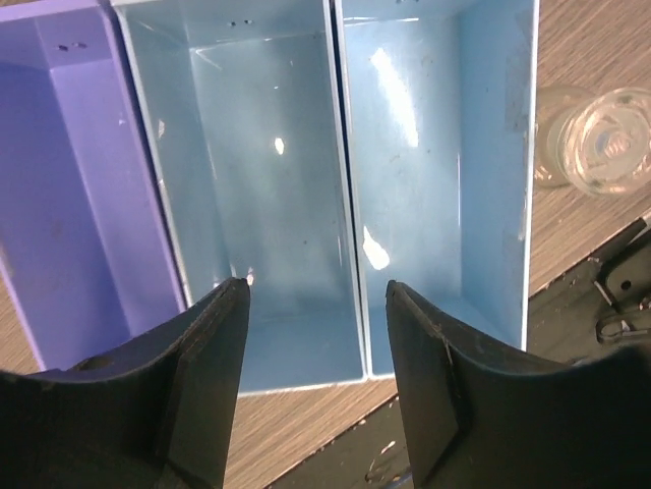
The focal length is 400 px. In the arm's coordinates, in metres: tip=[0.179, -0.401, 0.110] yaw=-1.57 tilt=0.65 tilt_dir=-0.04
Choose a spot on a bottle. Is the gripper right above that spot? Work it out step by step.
Bottle: at (593, 140)
Spot straight below the gripper: (313, 241)
Offset right in the image ≈ 0.105 m
Offset up in the image ≈ 0.057 m
Image right, in the arm's axes = (cos(yaw), sin(yaw)) = (cos(-1.57), sin(-1.57)) = (0.001, -1.000)
Image up, in the arm's axes = (-sin(yaw), cos(yaw)) = (1.000, 0.001)
Move = offset right × image right + offset up × image up = 0.105 × (0.001, -1.000) + 0.057 × (1.000, 0.001) = (0.057, -0.105) m
Target = tip + move = (0.179, -0.401) + (0.057, -0.105) = (0.236, -0.506) m
Distance to move = √(0.057² + (-0.105)²) = 0.119 m
Lined up (within 0.02 m)? 0.119 ≥ 0.02, so no
